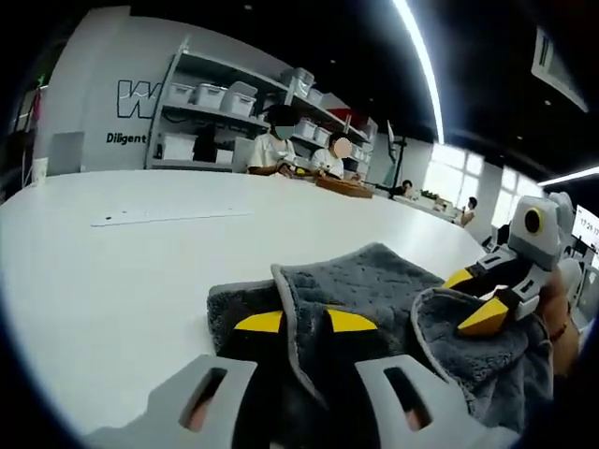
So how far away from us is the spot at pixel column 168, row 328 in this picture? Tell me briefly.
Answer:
Around 9.3 centimetres.
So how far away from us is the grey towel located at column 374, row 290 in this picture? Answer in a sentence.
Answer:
I'd estimate 16.6 centimetres.
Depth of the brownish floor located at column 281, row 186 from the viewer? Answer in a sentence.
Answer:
This image doesn't seem to have a brownish floor in it.
